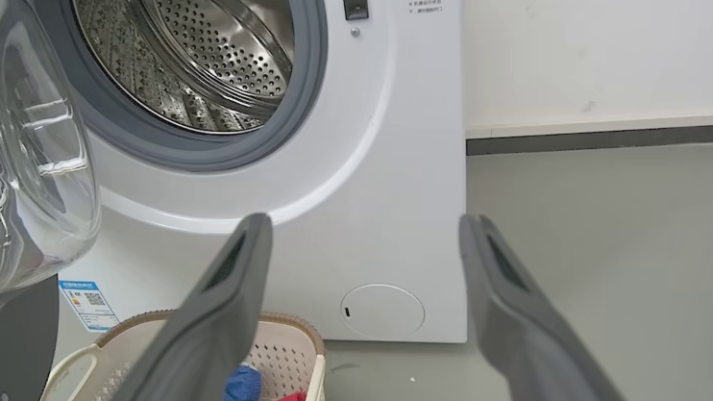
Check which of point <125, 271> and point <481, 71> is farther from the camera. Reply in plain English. Point <481, 71>.
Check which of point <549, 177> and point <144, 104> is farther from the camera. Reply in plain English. Point <549, 177>.
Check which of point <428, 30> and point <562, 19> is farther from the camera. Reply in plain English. Point <562, 19>.
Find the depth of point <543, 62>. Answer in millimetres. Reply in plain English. Roughly 1012 mm.
